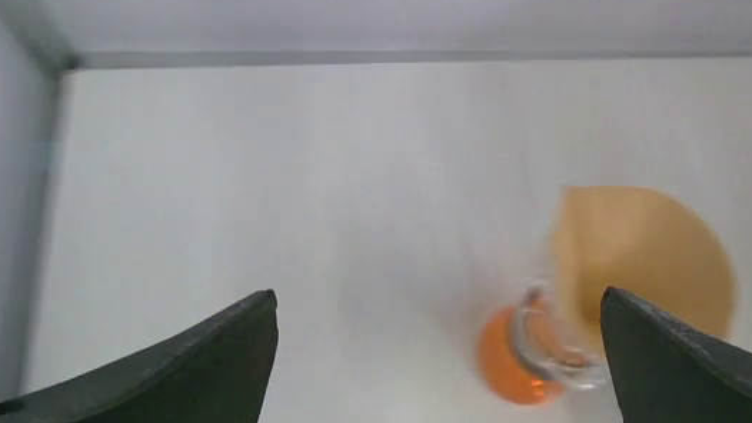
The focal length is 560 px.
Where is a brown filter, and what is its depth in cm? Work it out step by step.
Position in the image: (626, 237)
Edges: (554, 277), (724, 251)
Size in the image = √((724 - 554)² + (277 - 251)²) = 172 px
Actual size ≈ 9.7 cm
Depth = focal length × actual size / size in the image = 560 × 9.7 / 172 = 31.6 cm
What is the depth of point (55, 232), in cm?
49.3
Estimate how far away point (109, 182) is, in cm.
51.8
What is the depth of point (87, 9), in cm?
53.1
